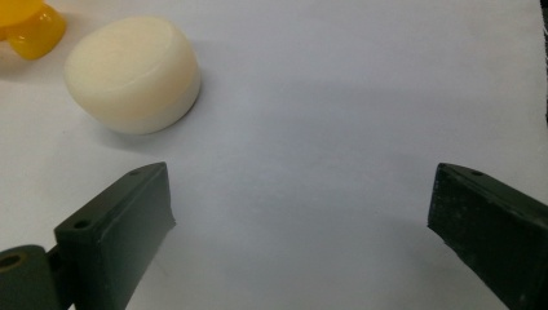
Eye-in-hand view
Quick one: how much further out is point (x=392, y=49) than point (x=288, y=164), in inches? Reply in plain English.
=> 1.1 inches farther.
Depth reading at point (x=222, y=76), in inches? Reply in plain English.
=> I'd estimate 7.0 inches.
Find the depth of point (x=465, y=229). Use inches. Reply in plain English.
=> 3.0 inches from the camera.
